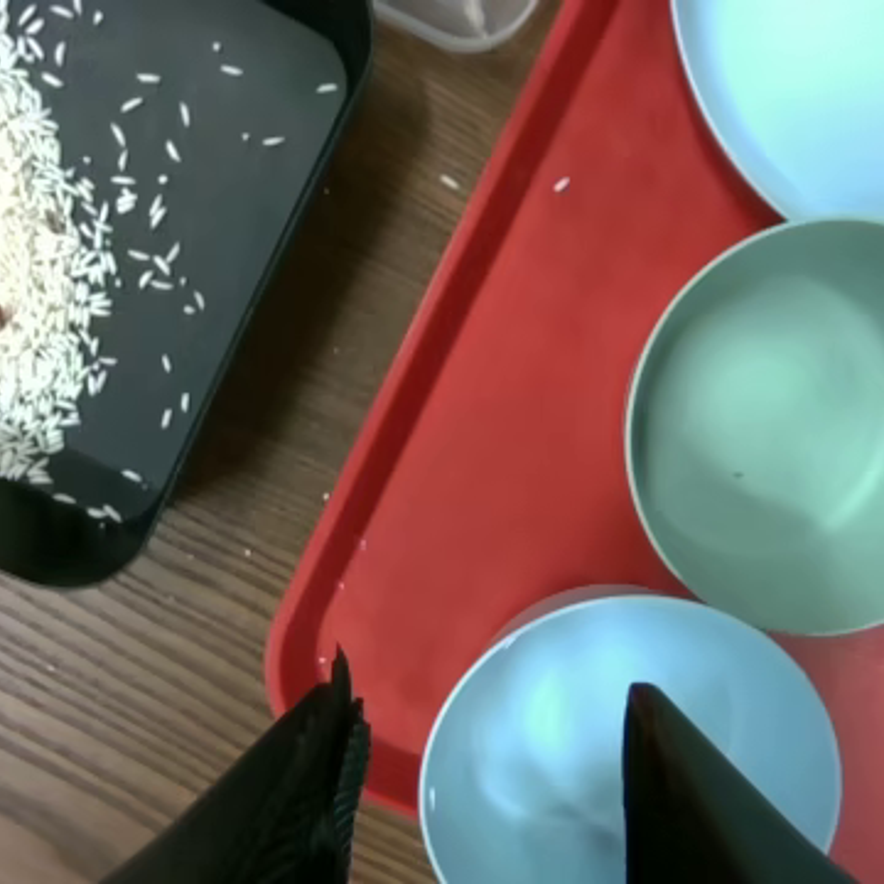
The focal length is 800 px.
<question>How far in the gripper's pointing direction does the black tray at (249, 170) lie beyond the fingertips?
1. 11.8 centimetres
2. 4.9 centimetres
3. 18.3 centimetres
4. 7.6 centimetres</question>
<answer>3. 18.3 centimetres</answer>
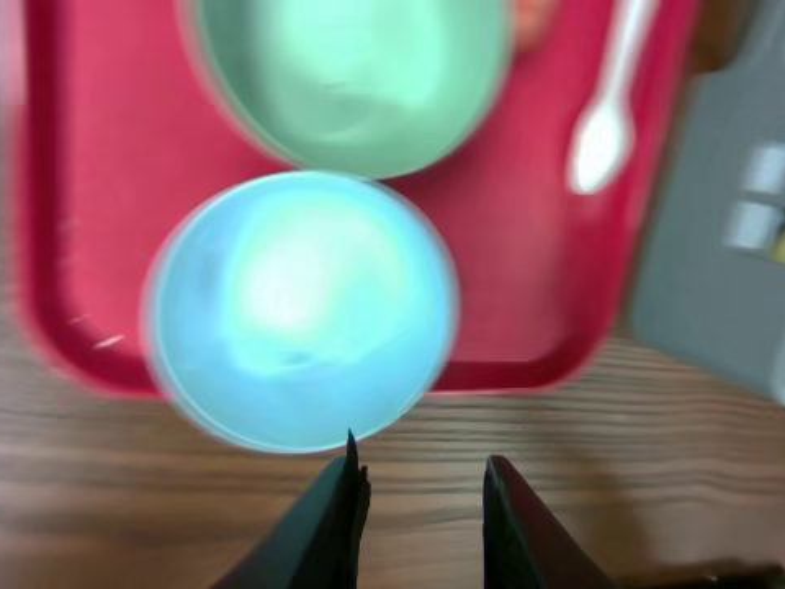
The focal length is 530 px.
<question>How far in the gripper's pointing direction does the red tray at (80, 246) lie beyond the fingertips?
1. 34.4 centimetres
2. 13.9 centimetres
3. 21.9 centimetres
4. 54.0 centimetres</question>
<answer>2. 13.9 centimetres</answer>
